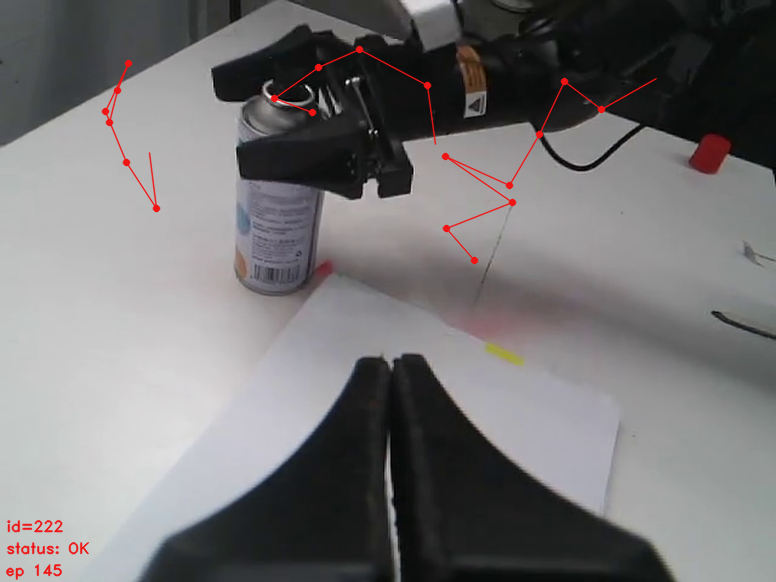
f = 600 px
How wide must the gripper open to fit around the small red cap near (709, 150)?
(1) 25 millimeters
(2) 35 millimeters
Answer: (2)
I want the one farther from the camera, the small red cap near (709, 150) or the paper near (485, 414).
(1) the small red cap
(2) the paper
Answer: (1)
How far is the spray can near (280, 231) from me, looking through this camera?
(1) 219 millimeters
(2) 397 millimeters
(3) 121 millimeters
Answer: (2)
